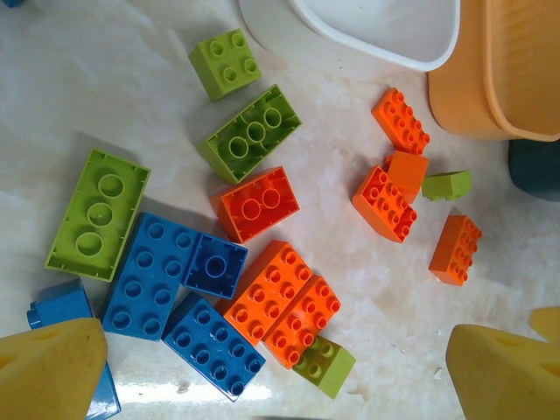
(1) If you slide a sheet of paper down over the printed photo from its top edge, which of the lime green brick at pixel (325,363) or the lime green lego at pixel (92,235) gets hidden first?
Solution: the lime green lego
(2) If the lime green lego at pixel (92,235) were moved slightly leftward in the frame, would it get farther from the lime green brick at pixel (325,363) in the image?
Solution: yes
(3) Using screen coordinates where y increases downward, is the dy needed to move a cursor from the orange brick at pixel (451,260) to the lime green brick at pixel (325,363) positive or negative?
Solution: positive
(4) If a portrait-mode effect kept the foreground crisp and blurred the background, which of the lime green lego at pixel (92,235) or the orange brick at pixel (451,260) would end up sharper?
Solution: the lime green lego
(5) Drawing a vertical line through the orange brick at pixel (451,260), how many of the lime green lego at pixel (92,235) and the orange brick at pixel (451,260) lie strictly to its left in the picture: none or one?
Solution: one
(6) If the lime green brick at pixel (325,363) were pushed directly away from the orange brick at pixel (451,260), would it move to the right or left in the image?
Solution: left
